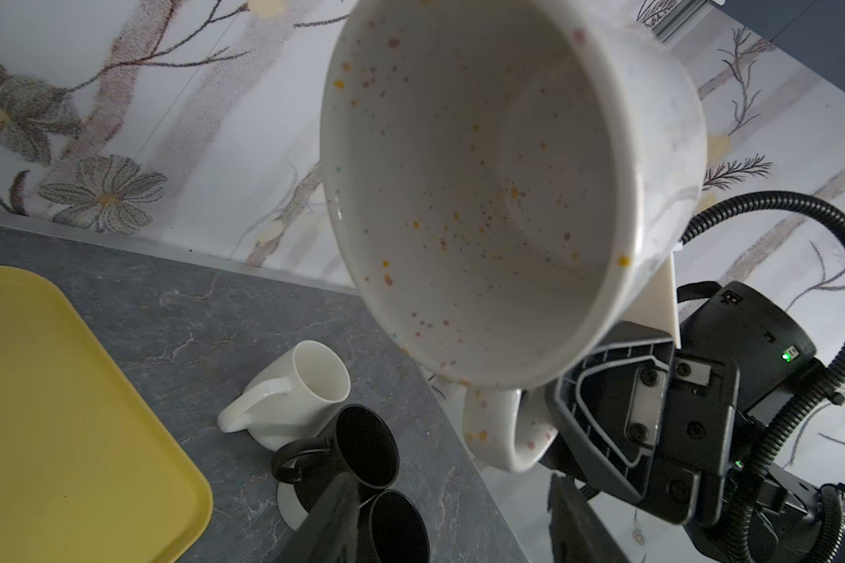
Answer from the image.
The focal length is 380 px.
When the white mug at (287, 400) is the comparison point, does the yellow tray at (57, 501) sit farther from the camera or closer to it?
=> closer
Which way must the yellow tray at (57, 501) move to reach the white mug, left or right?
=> right
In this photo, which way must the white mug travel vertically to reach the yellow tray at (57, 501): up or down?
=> down
